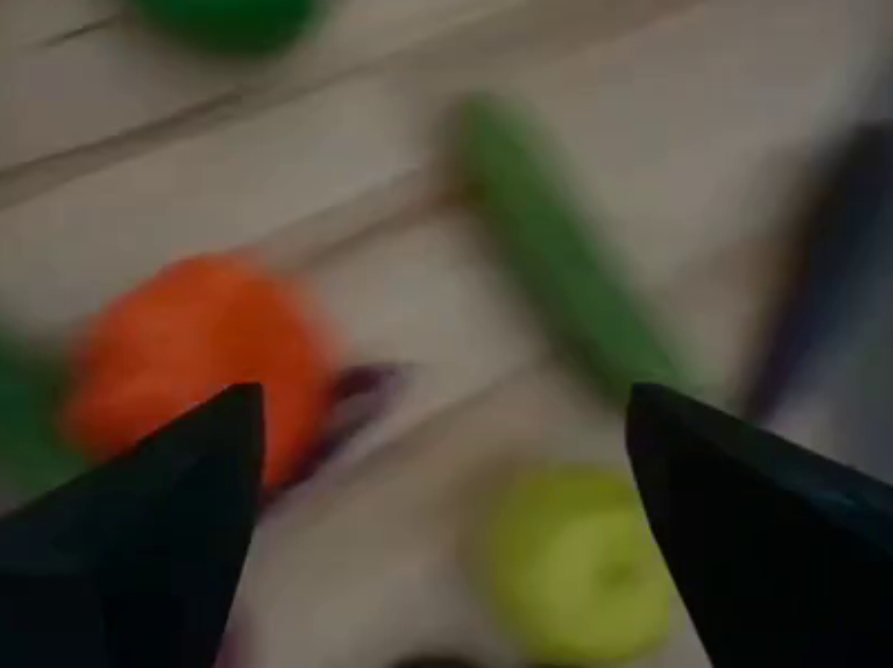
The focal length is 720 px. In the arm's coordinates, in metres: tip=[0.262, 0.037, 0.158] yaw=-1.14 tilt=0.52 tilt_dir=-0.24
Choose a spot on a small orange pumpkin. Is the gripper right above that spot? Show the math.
Small orange pumpkin: pixel (196, 351)
Going straight down, the gripper lands at: (296, 376)
Gap right in the picture ≈ -0.028 m
Gap up in the picture ≈ 0.008 m
Picture right, in the arm's axes = (cos(yaw), sin(yaw)) = (cos(-1.14), sin(-1.14)) = (0.418, -0.909)
Picture up, in the arm's axes = (-sin(yaw), cos(yaw)) = (0.909, 0.418)
Move = gap right × picture right + gap up × picture up = -0.028 × (0.418, -0.909) + 0.008 × (0.909, 0.418) = (-0.004, 0.029) m
Goal = tip + move = (0.262, 0.037) + (-0.004, 0.029) = (0.258, 0.066) m
Distance to move = √((-0.004)² + 0.029²) = 0.029 m
Lined up (within 0.02 m)? 0.029 ≥ 0.02, so no
